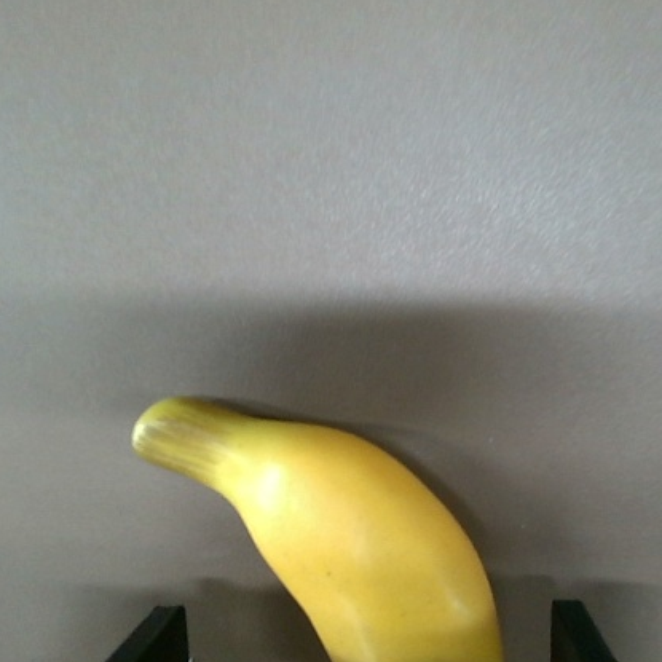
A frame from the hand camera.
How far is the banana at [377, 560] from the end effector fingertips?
4.6 centimeters
